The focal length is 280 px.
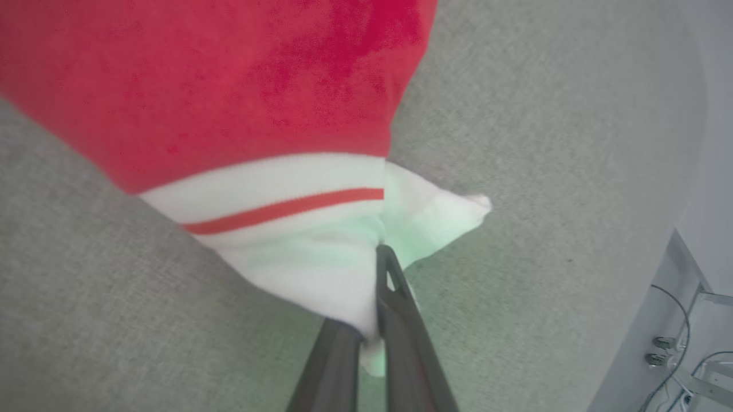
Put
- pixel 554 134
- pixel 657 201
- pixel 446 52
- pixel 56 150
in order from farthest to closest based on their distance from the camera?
1. pixel 657 201
2. pixel 554 134
3. pixel 446 52
4. pixel 56 150

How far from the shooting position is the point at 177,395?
10.0cm

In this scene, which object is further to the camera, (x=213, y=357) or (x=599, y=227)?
(x=599, y=227)

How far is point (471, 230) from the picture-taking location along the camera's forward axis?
5.12 inches

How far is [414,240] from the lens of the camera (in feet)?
0.360

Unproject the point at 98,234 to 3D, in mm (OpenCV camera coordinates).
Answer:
(-87, 9, 89)

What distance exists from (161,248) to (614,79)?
9.85 inches

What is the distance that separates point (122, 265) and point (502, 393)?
18.2 centimetres

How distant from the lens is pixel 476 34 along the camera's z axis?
0.125 m

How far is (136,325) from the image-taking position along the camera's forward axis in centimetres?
9.4

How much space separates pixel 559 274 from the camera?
15.5 centimetres

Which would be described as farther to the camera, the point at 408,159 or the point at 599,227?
the point at 599,227

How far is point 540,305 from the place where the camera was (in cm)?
15.2

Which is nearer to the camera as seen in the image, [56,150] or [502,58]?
[56,150]

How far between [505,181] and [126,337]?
16.5 centimetres

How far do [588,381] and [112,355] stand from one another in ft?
0.836

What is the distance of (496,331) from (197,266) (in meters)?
0.139

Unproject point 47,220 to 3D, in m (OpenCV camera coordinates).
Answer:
(-0.100, 0.005, 0.084)

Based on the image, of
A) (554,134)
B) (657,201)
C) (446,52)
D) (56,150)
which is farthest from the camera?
(657,201)

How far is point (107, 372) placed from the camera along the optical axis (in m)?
0.093

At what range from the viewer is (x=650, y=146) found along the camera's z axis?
187 mm

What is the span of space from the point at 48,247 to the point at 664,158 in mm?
341

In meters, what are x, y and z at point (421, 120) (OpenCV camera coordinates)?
(0.023, -0.035, 0.118)
